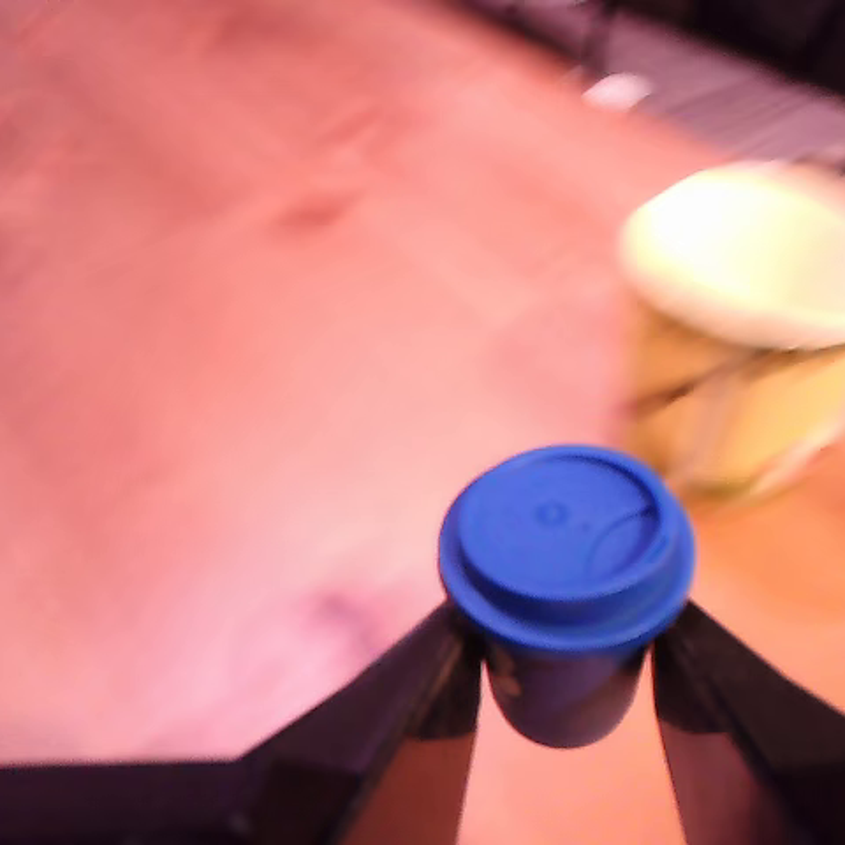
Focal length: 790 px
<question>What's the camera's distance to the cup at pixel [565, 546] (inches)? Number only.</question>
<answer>4.0</answer>
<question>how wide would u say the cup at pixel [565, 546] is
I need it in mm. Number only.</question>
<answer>31</answer>
